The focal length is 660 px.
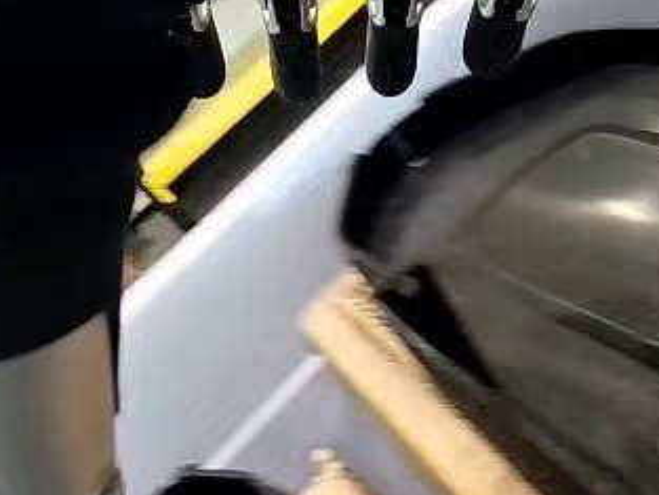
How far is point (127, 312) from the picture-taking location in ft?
1.29

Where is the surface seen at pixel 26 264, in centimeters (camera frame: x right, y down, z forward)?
(-2.7, 0.1, 6.1)

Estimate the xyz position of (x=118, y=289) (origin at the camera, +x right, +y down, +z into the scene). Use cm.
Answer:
(-2.4, 0.5, 7.7)

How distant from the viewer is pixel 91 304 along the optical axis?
0.07 meters

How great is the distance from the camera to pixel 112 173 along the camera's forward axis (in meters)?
0.07

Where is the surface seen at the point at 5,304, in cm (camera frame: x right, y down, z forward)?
(-2.9, 0.5, 6.2)

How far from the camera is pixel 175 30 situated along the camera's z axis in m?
0.13

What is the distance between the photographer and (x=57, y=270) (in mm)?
64

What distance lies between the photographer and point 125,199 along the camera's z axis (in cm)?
7.0

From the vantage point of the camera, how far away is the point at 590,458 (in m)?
0.19

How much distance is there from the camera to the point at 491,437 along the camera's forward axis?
0.22 meters

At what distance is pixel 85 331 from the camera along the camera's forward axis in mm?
71
